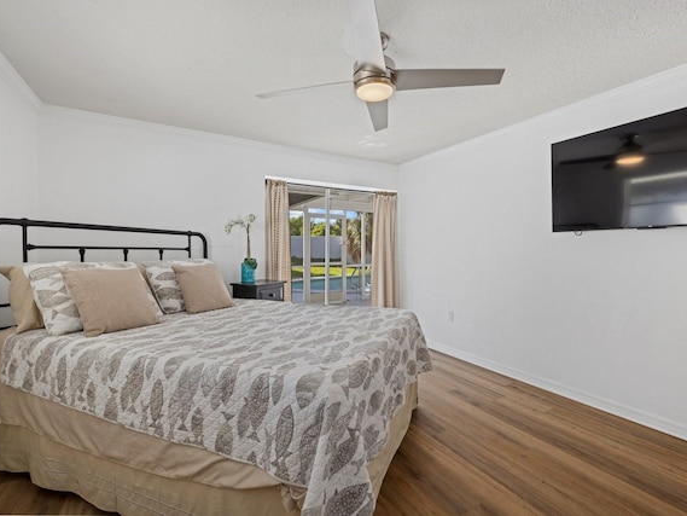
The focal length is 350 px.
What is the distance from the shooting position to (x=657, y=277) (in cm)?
248

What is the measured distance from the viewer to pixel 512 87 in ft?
8.72

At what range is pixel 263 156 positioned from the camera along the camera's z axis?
4187mm

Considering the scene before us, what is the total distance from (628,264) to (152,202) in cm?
425

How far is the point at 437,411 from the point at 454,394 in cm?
41

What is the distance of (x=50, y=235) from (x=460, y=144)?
13.8 feet

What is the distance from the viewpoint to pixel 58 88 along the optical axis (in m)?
2.78

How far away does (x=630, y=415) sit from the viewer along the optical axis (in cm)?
261

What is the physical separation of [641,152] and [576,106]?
0.78 metres

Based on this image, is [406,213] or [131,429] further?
[406,213]

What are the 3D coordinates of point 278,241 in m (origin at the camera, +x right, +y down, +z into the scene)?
(-0.77, -0.20, 4.24)

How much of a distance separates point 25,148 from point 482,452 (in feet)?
13.3

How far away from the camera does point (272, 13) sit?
1.86 m

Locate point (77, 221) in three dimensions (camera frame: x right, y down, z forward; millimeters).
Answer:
(-2362, -323, 3229)

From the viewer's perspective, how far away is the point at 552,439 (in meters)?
2.34

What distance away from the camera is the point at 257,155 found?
13.6 feet

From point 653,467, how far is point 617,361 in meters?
0.88

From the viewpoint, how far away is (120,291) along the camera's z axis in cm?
227

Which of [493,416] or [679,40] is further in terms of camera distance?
[493,416]

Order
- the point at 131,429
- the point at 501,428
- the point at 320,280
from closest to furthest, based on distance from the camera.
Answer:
the point at 131,429, the point at 501,428, the point at 320,280

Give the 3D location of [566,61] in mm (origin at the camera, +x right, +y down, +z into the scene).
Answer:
(1494, -1314, 2269)

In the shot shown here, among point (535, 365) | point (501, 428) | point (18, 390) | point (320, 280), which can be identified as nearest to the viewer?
point (18, 390)

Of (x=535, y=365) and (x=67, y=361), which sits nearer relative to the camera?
(x=67, y=361)
